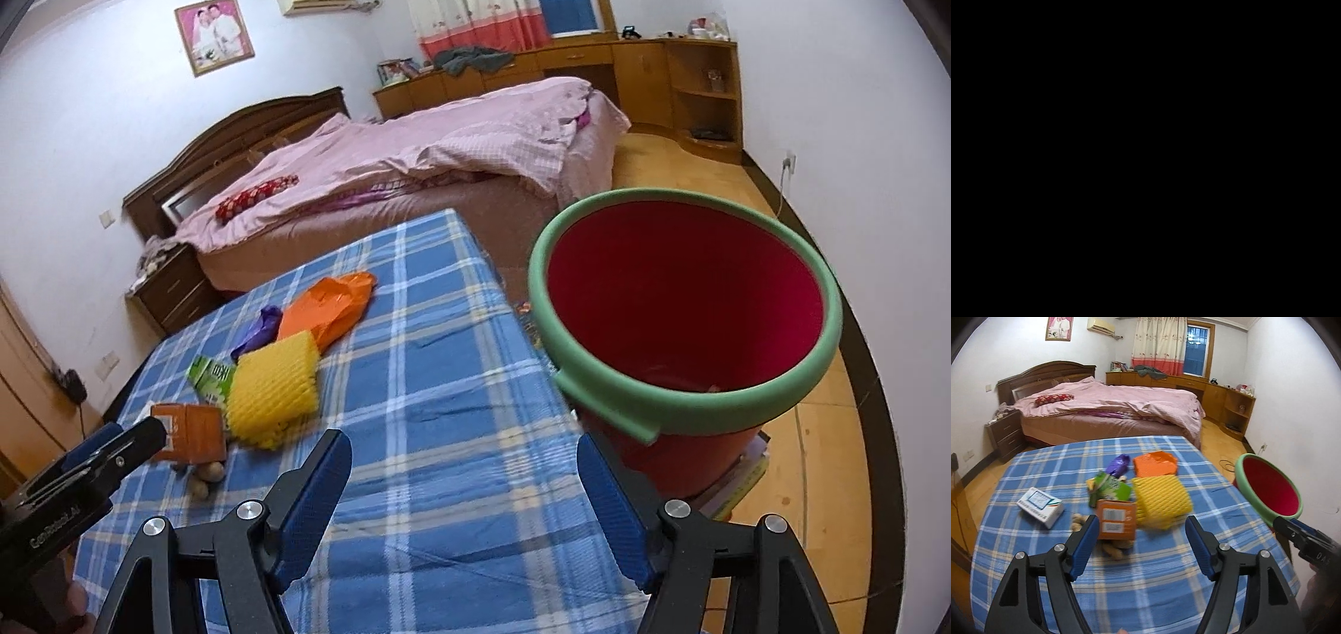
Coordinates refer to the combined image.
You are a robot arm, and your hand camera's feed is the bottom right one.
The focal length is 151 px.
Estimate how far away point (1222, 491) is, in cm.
28.5
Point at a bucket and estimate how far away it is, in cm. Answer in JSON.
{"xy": [1270, 488], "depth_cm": 38.0}
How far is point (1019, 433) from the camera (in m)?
1.260
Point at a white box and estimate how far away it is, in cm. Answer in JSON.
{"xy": [1040, 506], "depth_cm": 19.6}
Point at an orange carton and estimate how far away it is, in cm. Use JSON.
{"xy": [1117, 520], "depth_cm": 15.4}
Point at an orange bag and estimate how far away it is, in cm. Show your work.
Location: (1156, 463)
Edges: (1134, 466), (1177, 462)
Size in pixels = sqrt((1177 - 1134)**2 + (466 - 462)**2) = 43 px
Actual size ~ 9.4 cm
Distance from the camera = focal length * actual size / size in pixels = 151 * 9.4 / 43 = 33.0 cm
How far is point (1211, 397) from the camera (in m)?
2.421
